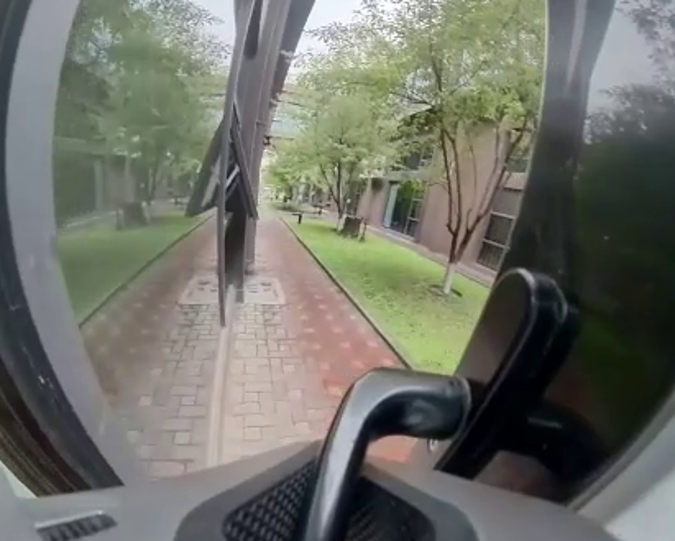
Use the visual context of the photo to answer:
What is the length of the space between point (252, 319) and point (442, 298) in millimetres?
2939

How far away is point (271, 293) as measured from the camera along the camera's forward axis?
3038 mm

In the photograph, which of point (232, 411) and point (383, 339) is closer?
point (232, 411)

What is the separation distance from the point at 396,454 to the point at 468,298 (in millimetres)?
3636

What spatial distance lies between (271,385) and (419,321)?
198.5cm

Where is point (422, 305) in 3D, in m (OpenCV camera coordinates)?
(1.215, 0.464, 3.375)

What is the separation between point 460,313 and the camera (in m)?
3.371

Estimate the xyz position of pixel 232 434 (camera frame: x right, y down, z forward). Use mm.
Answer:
(-591, 889, 1098)

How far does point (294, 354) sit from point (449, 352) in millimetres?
1542

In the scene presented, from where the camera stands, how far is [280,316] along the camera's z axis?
8.244ft

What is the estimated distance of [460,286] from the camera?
4.783 metres

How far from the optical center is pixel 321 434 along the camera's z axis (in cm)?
120.3

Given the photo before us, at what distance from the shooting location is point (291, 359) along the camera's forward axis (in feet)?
6.116

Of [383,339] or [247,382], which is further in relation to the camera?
[383,339]

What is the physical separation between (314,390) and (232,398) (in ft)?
1.845

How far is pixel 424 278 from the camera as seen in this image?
4765mm

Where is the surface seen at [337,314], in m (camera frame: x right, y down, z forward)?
(0.001, 0.502, 2.772)

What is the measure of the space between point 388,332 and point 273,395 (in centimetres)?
143.4

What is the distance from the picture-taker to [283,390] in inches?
59.40

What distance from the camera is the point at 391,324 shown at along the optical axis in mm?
2684

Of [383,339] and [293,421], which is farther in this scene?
[383,339]
